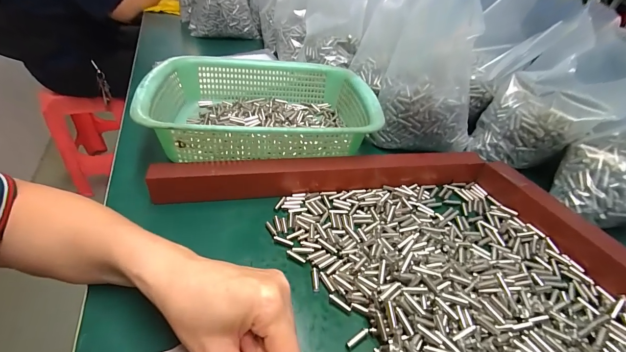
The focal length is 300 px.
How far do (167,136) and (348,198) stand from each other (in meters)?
0.215

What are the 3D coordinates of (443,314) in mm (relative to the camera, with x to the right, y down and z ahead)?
(104, 110, 236)

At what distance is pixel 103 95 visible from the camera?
1.103 metres

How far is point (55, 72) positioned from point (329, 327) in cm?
128.2

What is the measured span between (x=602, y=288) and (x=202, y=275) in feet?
1.168

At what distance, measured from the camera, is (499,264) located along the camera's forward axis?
0.949 feet

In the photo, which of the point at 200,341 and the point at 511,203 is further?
the point at 511,203

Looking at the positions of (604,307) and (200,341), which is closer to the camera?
(200,341)

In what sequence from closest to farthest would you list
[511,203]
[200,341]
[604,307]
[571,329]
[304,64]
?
[200,341], [571,329], [604,307], [511,203], [304,64]

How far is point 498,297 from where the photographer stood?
252 mm

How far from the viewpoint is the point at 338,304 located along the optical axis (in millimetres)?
252

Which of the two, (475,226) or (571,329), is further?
(475,226)

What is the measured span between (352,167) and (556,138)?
0.838 ft

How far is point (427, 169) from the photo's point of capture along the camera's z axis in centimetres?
37.8

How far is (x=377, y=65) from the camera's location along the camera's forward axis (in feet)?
1.615

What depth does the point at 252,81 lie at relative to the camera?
49.8 centimetres

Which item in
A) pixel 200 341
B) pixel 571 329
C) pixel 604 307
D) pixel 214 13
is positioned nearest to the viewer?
pixel 200 341

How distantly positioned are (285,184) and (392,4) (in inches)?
12.57

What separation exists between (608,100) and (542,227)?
145 millimetres

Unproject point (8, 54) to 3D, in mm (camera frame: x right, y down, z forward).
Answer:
(-949, -379, 926)

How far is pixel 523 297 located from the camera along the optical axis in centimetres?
25.9

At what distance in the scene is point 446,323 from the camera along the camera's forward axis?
0.235 meters

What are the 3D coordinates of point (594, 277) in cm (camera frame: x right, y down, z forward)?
(27.0, 9.7, 28.5)
